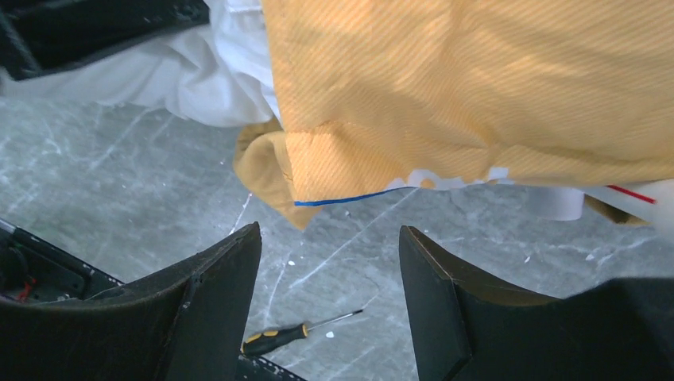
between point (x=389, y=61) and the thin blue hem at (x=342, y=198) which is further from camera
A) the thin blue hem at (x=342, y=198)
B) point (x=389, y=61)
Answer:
A)
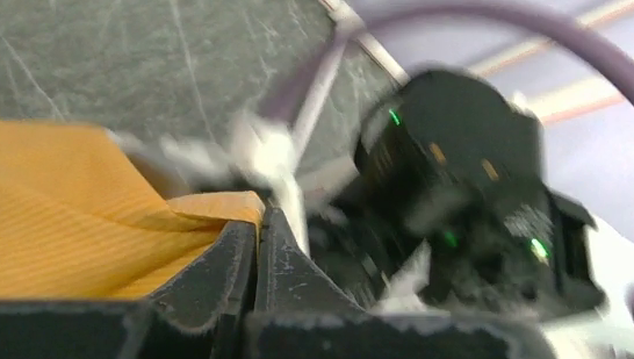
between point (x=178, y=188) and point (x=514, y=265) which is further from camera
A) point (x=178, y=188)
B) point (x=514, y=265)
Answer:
B)
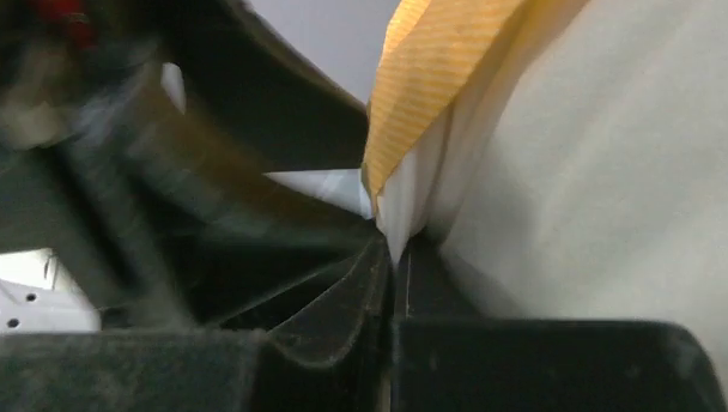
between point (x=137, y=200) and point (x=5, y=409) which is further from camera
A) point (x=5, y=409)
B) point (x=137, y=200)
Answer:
B)
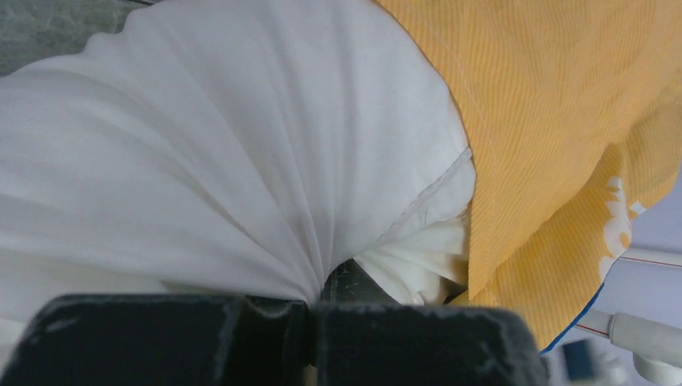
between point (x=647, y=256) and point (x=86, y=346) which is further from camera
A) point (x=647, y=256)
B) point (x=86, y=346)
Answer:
A)
